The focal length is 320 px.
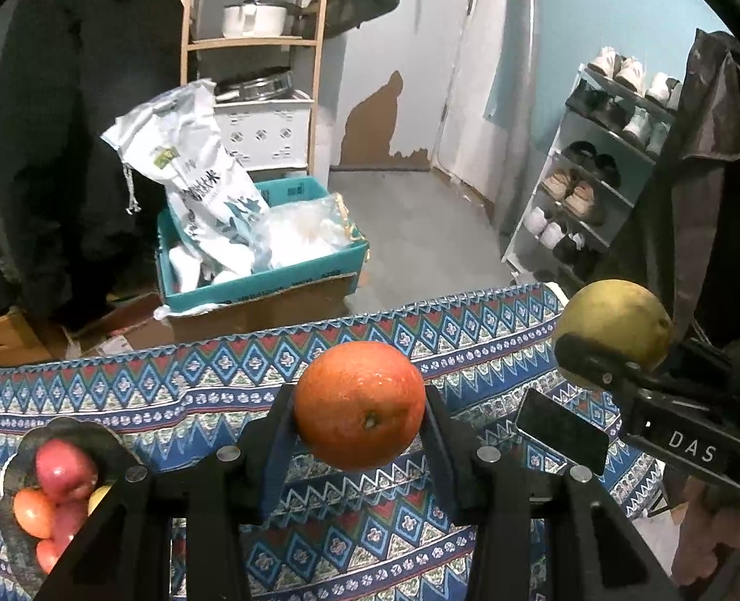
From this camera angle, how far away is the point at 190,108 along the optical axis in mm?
411

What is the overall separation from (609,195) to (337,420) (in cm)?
113.5

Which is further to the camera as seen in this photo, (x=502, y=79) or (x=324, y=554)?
(x=502, y=79)

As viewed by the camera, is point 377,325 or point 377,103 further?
point 377,103

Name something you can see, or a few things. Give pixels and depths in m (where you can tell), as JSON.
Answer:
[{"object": "plate", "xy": [25, 559]}, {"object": "patterned cloth", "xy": [306, 533], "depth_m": 0.225}, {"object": "orange", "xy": [360, 405], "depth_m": 0.090}]

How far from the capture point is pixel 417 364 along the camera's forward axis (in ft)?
1.26

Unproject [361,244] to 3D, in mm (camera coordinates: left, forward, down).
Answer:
(15, 552, -96)

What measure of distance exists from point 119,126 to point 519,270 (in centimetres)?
133.2

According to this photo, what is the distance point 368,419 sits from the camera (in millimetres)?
89

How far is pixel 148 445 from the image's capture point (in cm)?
25.1

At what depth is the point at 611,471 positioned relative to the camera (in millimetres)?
303

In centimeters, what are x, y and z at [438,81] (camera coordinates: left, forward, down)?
(-38.2, 142.1, -118.1)

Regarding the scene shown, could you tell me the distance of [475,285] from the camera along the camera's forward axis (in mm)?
1129

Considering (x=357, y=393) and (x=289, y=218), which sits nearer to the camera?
(x=357, y=393)

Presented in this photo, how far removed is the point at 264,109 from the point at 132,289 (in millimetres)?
534

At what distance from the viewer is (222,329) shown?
1.619 feet

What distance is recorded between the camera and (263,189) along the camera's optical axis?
25.04 inches

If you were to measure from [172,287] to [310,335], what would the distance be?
0.27 metres
